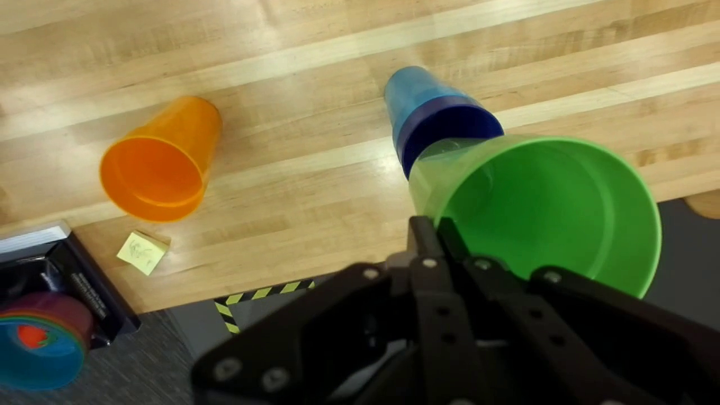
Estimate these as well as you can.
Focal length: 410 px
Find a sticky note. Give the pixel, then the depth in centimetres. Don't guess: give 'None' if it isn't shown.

x=142, y=252, 57 centimetres

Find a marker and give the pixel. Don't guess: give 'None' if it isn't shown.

None

